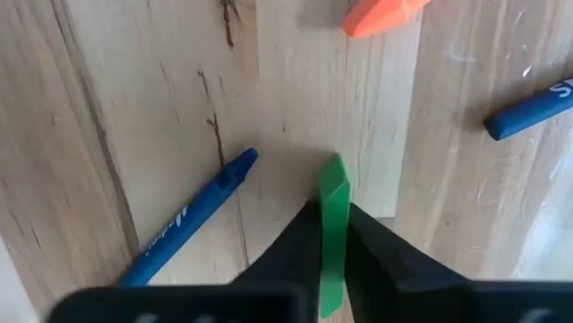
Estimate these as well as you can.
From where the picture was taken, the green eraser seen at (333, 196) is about 8.5 cm away.
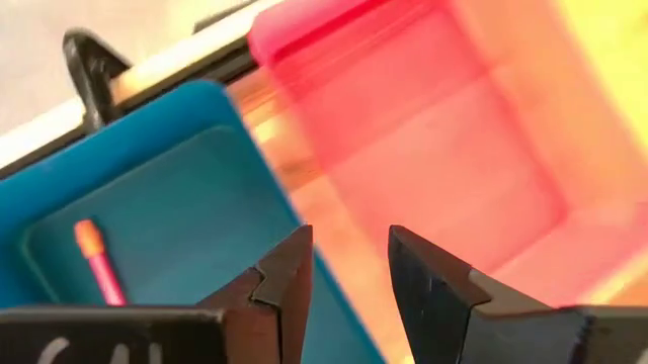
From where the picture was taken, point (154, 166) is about 24.0 cm away.
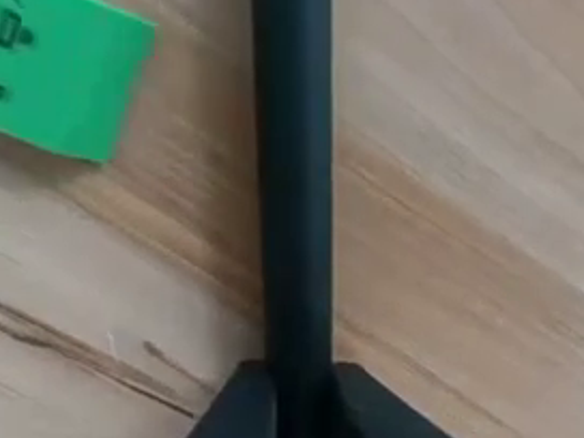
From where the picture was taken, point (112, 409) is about 10.9 cm away.
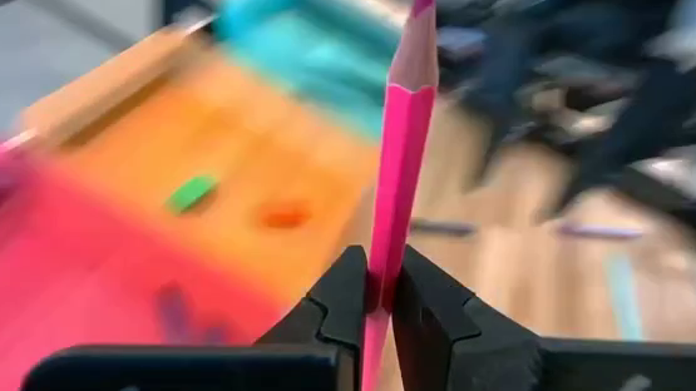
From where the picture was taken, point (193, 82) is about 44.7 cm away.
